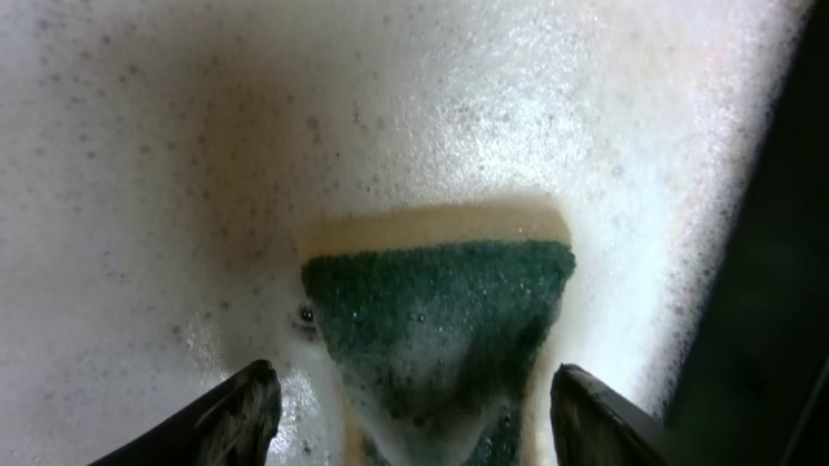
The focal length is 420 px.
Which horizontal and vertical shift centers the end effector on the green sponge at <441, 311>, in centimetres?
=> 0.6 to the right, then 1.8 up
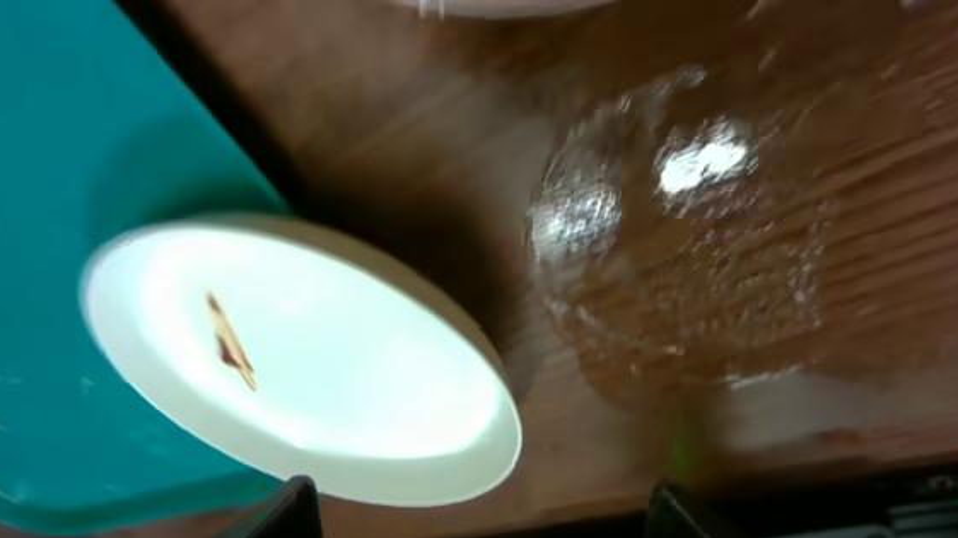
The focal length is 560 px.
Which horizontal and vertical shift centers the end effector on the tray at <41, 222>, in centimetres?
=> 18.1 to the left, then 0.8 up
